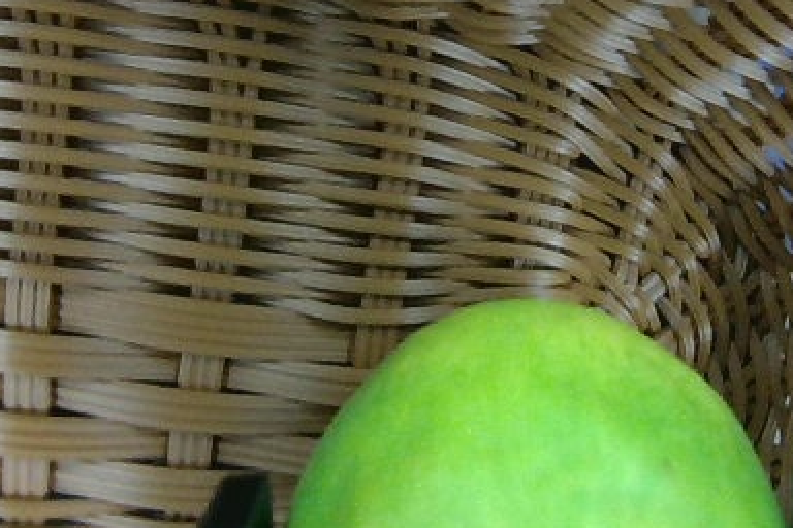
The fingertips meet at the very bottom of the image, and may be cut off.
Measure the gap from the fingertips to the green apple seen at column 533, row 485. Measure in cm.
The fingertips are 2.8 centimetres from the green apple seen at column 533, row 485.
